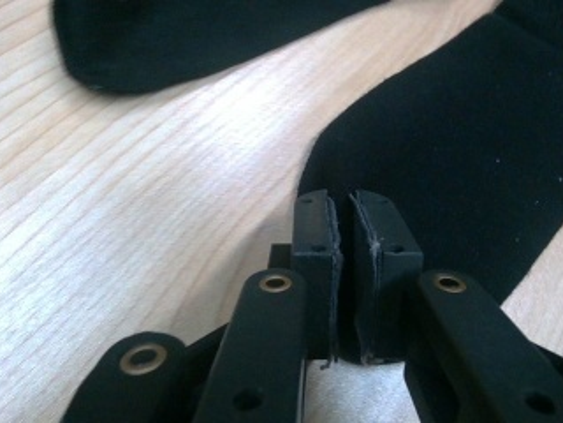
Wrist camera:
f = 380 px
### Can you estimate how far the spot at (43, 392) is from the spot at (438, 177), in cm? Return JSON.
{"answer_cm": 11.6}

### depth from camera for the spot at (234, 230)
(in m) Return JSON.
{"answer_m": 0.110}

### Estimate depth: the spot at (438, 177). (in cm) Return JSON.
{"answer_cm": 11.4}

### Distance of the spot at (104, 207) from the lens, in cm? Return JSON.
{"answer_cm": 10.7}

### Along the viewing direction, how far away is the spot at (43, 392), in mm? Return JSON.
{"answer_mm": 88}

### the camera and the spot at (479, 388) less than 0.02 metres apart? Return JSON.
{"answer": false}

